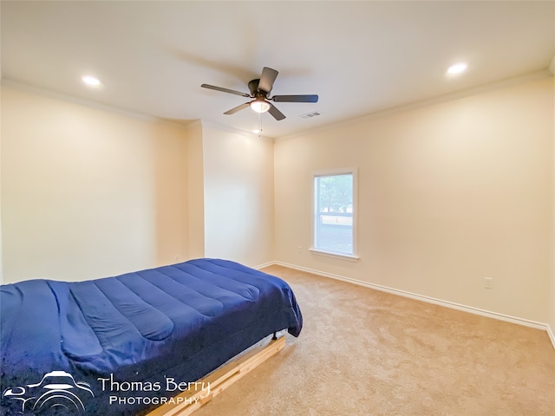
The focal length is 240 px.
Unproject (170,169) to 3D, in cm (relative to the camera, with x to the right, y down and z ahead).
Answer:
(-184, -66, 411)

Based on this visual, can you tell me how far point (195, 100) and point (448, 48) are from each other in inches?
112

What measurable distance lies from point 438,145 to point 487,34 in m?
1.44

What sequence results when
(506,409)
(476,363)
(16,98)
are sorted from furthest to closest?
(16,98)
(476,363)
(506,409)

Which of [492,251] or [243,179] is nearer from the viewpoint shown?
[492,251]

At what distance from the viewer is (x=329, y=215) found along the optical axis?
4.48 m

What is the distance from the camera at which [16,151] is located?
271 centimetres

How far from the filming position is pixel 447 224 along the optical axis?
3.14 m

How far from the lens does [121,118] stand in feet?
11.6

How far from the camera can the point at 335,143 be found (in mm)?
4238

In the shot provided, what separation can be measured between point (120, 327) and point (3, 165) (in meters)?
2.63

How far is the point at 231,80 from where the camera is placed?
106 inches

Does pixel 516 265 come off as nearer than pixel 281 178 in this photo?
Yes

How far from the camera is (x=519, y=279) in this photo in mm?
2705

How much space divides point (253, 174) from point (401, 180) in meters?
2.67

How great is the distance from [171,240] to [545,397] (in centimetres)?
454

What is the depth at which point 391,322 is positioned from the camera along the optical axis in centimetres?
276

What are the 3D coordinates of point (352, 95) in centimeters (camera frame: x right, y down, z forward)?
(98, -147, 311)

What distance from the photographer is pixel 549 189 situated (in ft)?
8.32

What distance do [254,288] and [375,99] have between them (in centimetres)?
289

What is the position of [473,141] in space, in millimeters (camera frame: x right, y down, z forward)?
(2413, -818, 2943)

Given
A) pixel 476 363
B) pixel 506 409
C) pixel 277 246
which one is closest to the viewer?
pixel 506 409

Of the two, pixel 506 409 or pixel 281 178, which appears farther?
pixel 281 178
